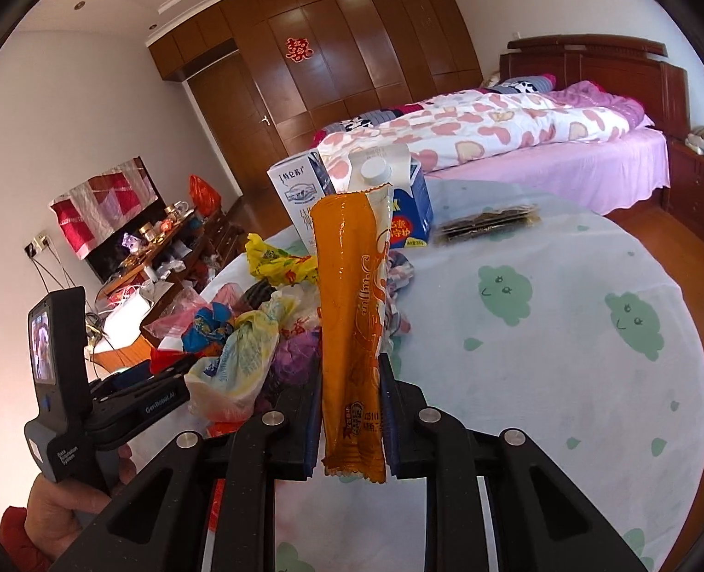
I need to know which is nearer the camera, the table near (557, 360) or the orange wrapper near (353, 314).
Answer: The orange wrapper.
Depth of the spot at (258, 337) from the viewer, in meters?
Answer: 0.177 m.
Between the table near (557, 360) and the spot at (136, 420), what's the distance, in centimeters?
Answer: 26.7 cm.
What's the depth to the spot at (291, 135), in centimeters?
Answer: 300.6 cm.
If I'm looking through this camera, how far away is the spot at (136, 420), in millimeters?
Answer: 117 mm.
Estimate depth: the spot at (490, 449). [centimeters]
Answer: 6.4 cm.
